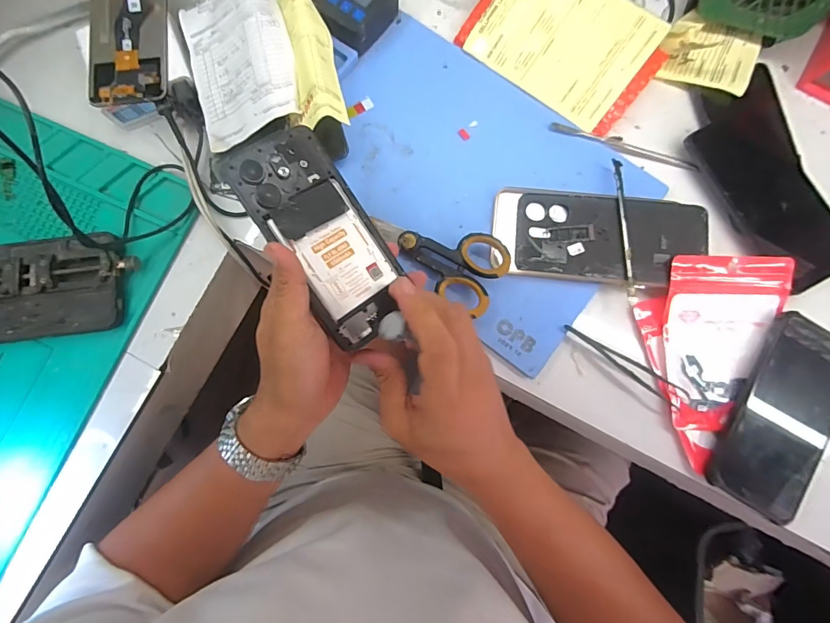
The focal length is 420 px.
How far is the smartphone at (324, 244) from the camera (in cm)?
31.2
